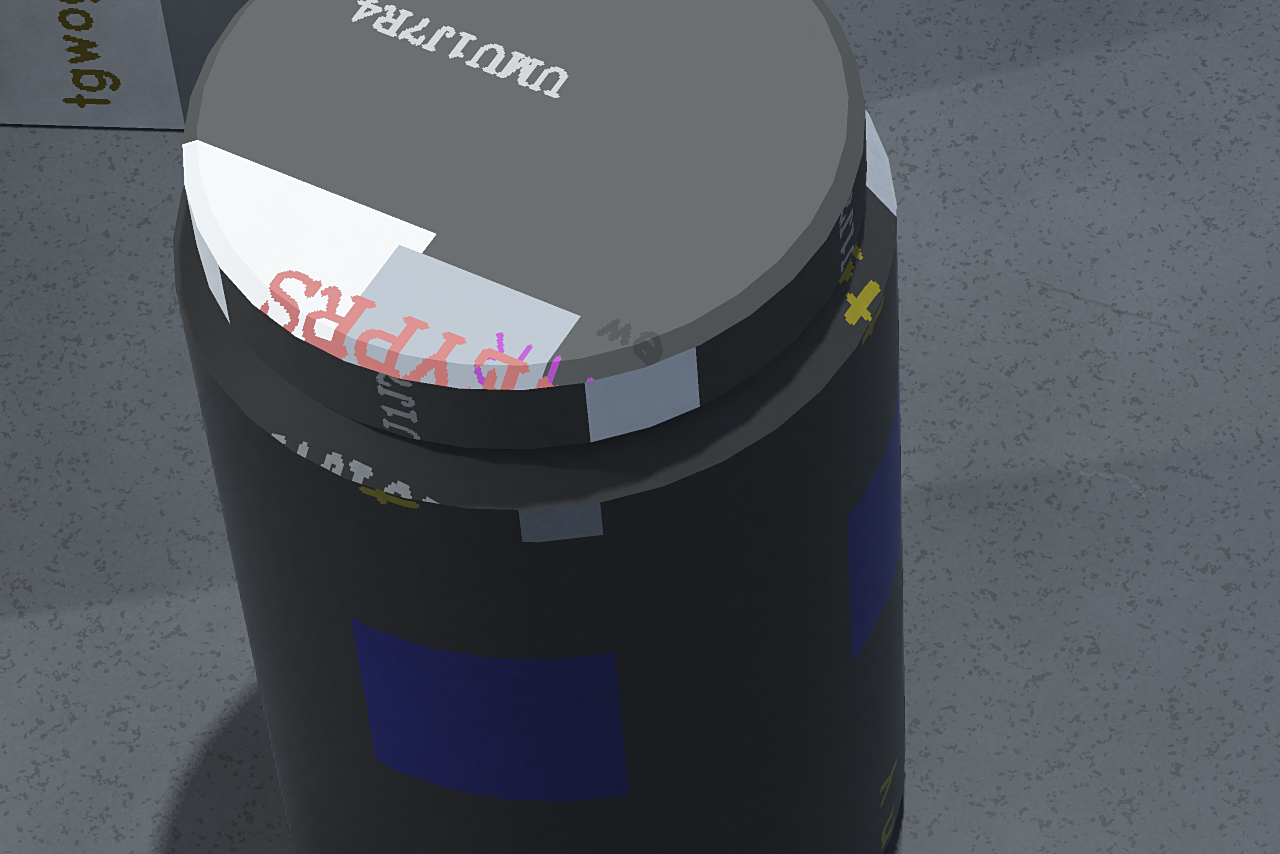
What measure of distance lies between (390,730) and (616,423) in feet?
0.228

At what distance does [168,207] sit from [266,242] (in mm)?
200

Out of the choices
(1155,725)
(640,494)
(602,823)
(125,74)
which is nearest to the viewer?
(640,494)

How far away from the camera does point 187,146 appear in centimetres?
54.5

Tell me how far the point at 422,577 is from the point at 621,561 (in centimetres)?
2.4

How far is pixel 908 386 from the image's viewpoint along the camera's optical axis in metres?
0.698

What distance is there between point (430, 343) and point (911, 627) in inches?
6.53

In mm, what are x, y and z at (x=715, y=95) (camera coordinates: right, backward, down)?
(9, -543, -40)

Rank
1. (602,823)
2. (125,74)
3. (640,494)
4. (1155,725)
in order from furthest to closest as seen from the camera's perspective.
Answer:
(125,74), (1155,725), (602,823), (640,494)

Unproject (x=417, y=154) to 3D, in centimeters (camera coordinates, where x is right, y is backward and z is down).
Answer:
(-2.7, -54.0, -3.3)

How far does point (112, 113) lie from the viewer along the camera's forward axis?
73.7 centimetres

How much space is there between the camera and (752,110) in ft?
1.777

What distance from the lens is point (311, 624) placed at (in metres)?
0.569

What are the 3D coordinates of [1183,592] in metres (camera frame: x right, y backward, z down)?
(0.081, -0.671, 0.025)

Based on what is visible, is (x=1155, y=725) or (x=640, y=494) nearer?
(x=640, y=494)

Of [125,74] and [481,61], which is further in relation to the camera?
[125,74]

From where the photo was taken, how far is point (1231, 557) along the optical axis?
67.4cm

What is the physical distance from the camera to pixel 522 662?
55.5 centimetres

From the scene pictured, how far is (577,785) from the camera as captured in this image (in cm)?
57.6

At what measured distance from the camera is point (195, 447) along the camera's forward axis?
2.290ft

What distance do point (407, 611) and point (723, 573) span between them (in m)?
0.039

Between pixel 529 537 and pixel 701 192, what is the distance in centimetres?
4.6
